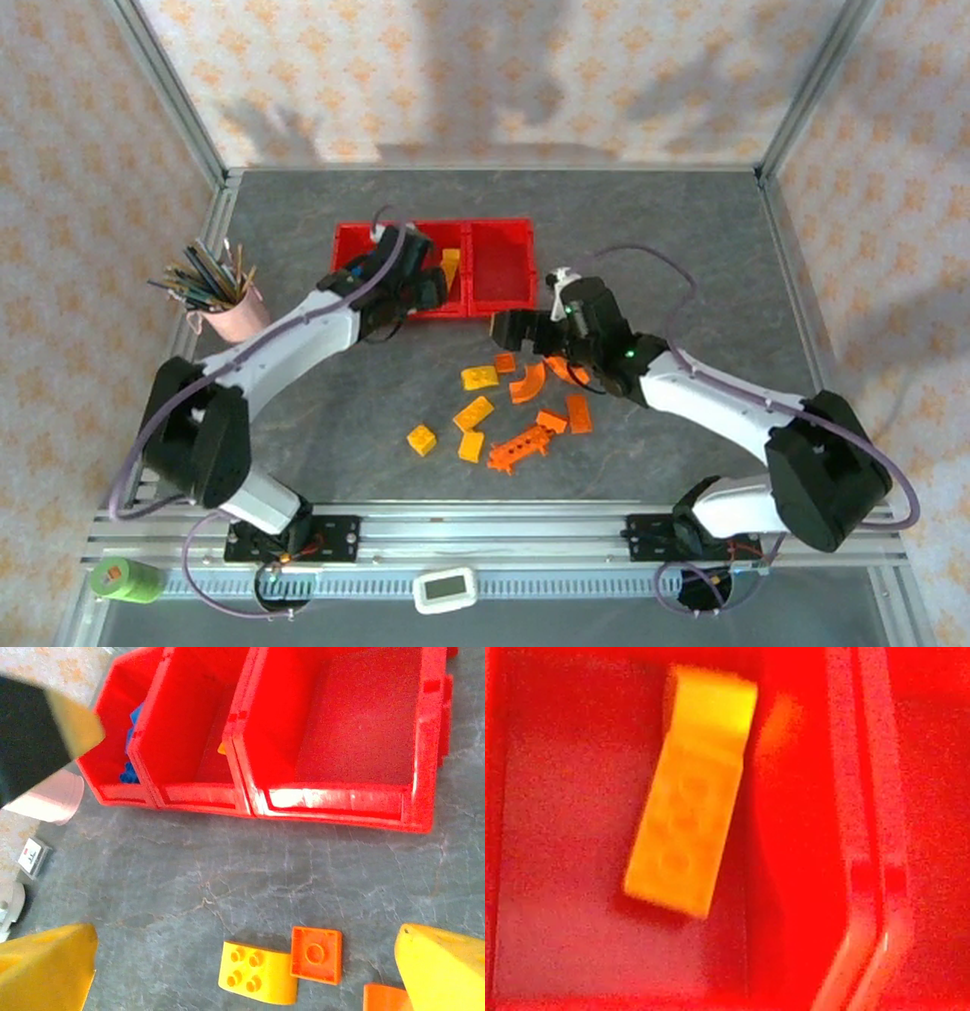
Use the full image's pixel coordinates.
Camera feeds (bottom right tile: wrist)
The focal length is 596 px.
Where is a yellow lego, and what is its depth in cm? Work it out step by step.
Position in the image: (691, 789)
Opposite edges: (650, 781), (734, 800)
Size in the image = √((734 − 650)² + (800 − 781)²) = 86 px
True size ≈ 3.3 cm
Depth = focal length × true size / size in the image = 596 × 3.3 / 86 = 22.9 cm
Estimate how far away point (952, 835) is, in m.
0.269
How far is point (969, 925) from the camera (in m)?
0.260
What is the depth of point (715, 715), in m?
0.229
